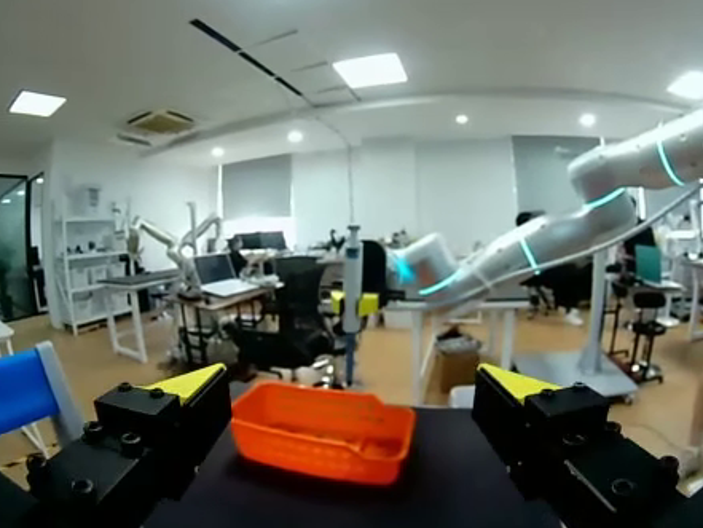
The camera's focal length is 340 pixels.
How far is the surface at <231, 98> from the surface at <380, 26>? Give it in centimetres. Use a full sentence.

The vector from the surface at <231, 98> to the surface at <380, 26> has a length of 190.3 cm.

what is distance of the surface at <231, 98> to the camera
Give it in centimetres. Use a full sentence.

Seen from the camera, the surface at <231, 98> lies at a depth of 320.0 cm.

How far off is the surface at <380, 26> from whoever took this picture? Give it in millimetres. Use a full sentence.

Along the camera's viewing axis, the surface at <380, 26> is 2057 mm out.

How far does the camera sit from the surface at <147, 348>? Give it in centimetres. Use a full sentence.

The camera sees the surface at <147, 348> at a depth of 298.7 cm.

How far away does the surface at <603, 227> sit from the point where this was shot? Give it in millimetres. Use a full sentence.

Seen from the camera, the surface at <603, 227> lies at a depth of 496 mm.

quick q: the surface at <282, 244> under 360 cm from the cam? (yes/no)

no

